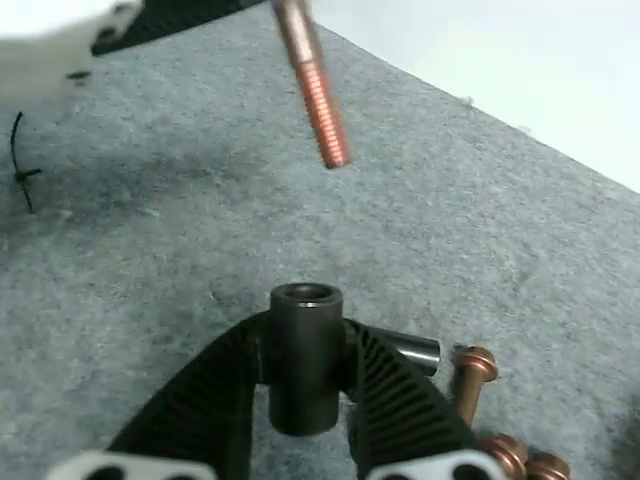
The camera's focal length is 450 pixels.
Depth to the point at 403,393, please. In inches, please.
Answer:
3.7 in or so.
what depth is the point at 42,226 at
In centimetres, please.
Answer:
Maybe 24.2 cm.
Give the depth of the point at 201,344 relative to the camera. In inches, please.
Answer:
I'd estimate 8.3 in.
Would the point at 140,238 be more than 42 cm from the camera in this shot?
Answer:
no
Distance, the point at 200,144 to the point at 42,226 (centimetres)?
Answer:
~11.9 cm
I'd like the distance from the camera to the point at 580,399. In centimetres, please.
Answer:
Estimated at 22.8 cm.
